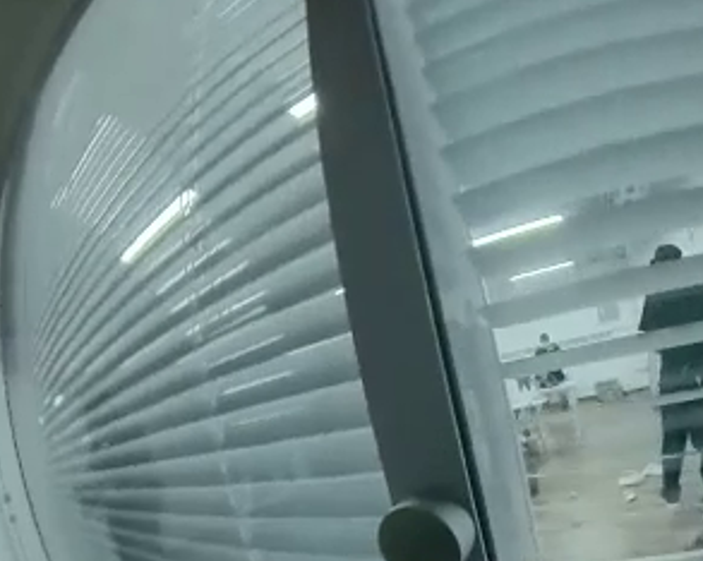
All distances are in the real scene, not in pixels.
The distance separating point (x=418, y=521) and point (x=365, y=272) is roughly 8 cm.
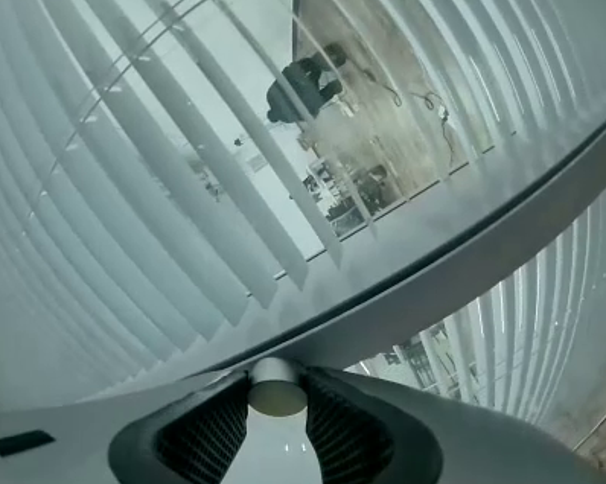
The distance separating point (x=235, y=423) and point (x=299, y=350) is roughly 5 cm.
